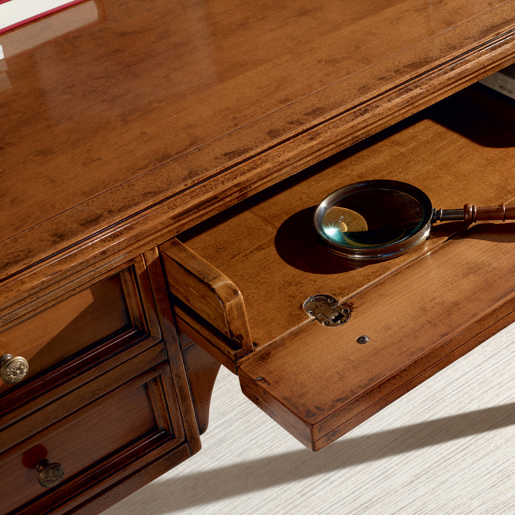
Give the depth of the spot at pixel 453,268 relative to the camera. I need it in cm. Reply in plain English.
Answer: The distance between the lens and the spot at pixel 453,268 is 78.5 cm.
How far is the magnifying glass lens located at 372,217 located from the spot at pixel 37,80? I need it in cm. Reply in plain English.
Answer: The vector from the magnifying glass lens located at 372,217 to the spot at pixel 37,80 has a length of 30.2 cm.
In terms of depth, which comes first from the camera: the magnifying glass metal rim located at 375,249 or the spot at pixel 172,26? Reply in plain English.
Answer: Between the magnifying glass metal rim located at 375,249 and the spot at pixel 172,26, the one that comes first in depth is the magnifying glass metal rim located at 375,249.
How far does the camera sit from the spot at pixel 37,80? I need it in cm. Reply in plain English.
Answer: The picture puts the spot at pixel 37,80 at a depth of 88.4 cm.
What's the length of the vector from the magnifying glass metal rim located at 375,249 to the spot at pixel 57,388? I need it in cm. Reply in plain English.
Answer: A string stretched from the magnifying glass metal rim located at 375,249 to the spot at pixel 57,388 would measure 25.9 cm.
